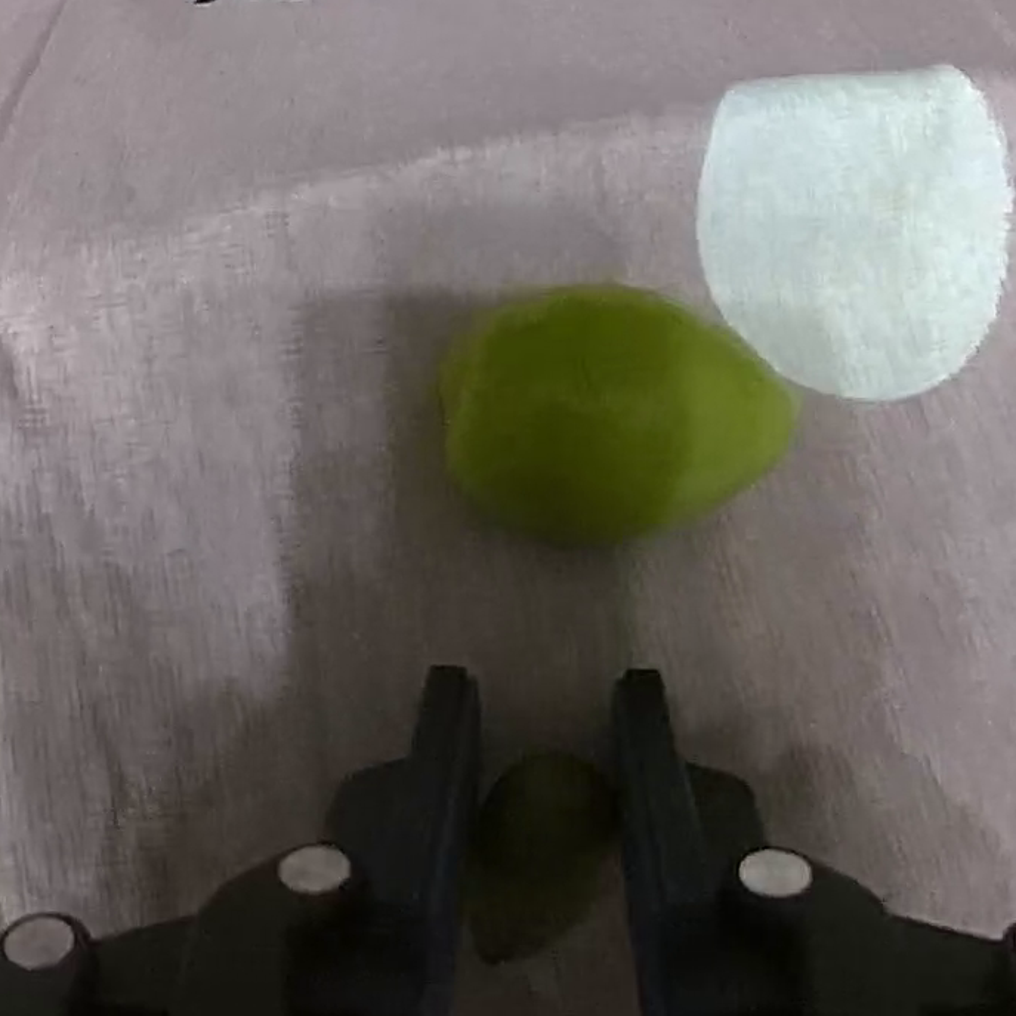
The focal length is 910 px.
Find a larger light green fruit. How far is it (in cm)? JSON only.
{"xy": [613, 413], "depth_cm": 11.5}
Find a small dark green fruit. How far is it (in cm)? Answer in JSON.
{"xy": [539, 846], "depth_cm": 11.5}
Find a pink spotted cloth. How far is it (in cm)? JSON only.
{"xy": [110, 336], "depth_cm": 12.7}
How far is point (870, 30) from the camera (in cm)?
20.2
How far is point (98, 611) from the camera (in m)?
0.116
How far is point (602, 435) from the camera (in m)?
0.116
